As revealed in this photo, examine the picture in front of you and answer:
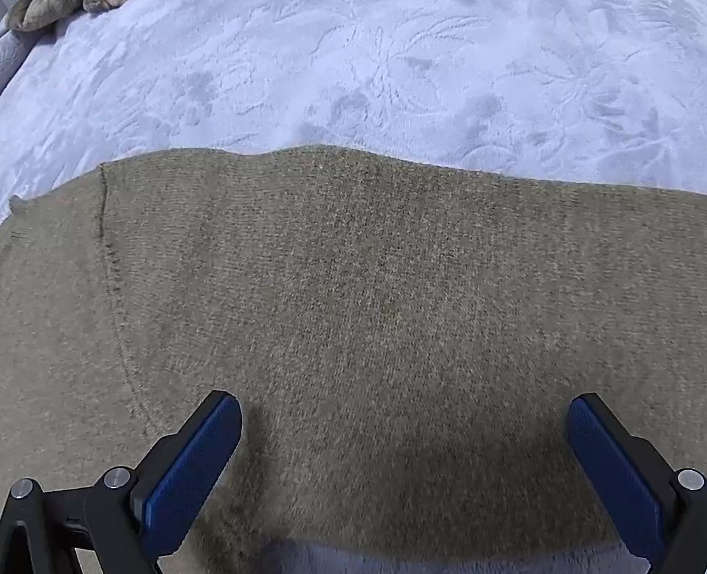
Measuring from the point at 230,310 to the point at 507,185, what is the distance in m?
0.112

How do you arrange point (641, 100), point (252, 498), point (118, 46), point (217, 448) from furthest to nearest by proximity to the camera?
point (118, 46), point (641, 100), point (252, 498), point (217, 448)

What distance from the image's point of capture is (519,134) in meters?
0.147

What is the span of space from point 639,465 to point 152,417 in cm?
15.6

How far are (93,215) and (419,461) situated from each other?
0.624 feet

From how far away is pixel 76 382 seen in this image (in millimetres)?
147

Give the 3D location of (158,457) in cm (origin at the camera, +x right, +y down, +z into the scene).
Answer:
(-4.5, 3.8, 7.6)

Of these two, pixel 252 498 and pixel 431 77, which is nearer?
pixel 252 498

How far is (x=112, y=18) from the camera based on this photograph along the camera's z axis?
267 millimetres

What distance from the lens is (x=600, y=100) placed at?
0.143 m

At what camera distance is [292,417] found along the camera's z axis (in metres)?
0.123

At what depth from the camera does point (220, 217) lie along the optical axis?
0.504ft

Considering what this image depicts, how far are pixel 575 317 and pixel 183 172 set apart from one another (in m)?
0.173

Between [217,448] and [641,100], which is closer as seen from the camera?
[217,448]

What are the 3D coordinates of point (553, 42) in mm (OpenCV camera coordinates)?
(102, -131, 159)

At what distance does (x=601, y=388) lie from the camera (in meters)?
0.106

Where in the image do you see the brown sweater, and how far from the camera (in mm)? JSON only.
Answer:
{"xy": [399, 306], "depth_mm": 128}

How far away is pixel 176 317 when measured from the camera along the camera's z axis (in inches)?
5.66
